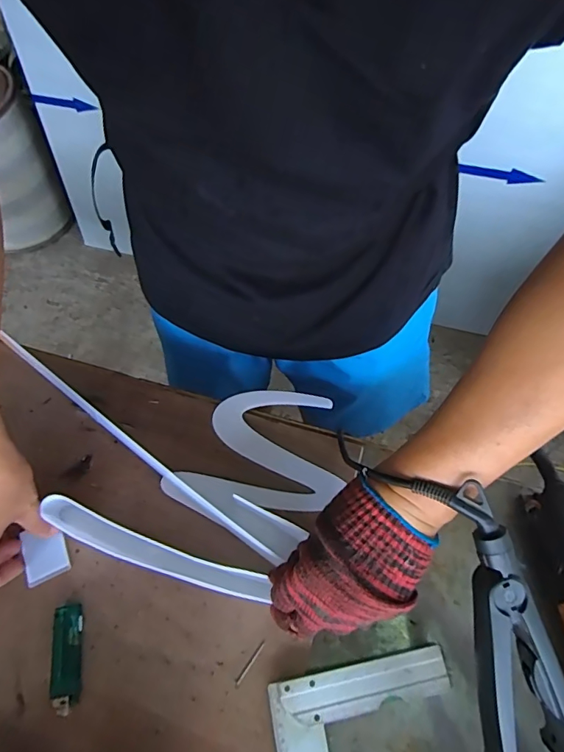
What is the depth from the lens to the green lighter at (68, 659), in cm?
39.9
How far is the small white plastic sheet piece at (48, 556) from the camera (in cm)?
44.2
